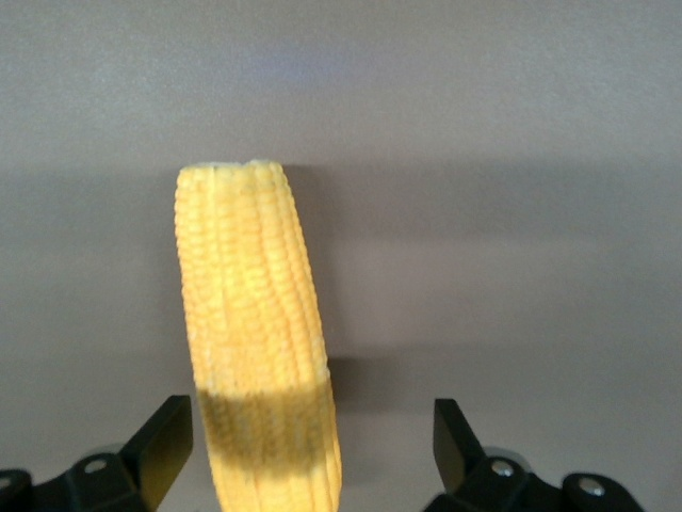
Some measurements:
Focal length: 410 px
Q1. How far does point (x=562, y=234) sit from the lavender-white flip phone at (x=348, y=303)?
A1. I can't tell, because I don't see any lavender-white flip phone.

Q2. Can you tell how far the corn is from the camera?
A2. 13.2 cm

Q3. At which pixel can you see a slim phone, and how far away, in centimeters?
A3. I don't see any slim phone in this image.

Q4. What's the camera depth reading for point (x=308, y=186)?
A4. 16.2 cm

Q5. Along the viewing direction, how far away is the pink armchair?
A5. I can't find the pink armchair in this picture.

